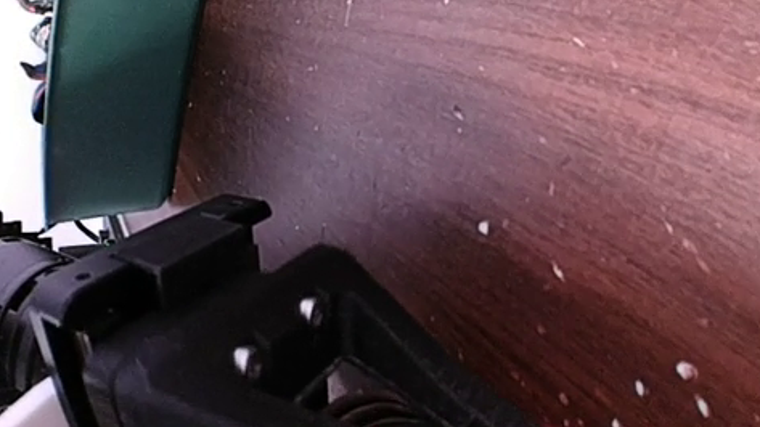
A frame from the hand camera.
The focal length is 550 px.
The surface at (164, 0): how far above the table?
Approximately 2.6 centimeters

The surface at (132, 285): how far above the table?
Approximately 7.1 centimeters

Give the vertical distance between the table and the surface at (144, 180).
Approximately 2.1 centimeters

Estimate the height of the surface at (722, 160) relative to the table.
Approximately 0.0 centimeters

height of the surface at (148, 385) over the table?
Approximately 7.4 centimeters

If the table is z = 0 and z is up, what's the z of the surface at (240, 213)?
Approximately 4.1 centimeters

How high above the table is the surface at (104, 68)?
Approximately 5.4 centimeters

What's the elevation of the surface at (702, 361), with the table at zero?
Approximately 0.0 centimeters

